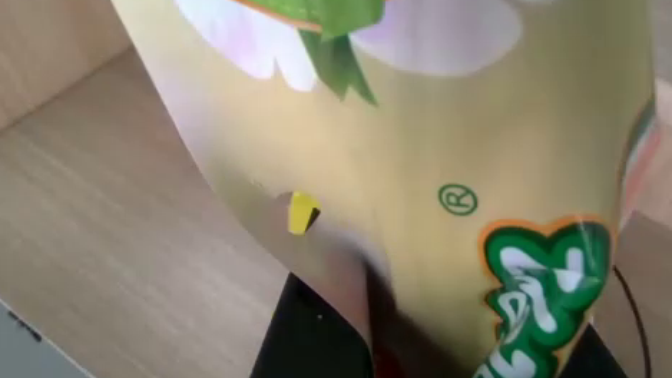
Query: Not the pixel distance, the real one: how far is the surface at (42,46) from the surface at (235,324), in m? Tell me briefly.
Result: approx 0.378 m
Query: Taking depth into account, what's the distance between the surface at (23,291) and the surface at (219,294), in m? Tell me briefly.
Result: Roughly 0.173 m in a straight line.
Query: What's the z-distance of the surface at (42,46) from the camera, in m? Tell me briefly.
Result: The surface at (42,46) sits about 0.522 m away.
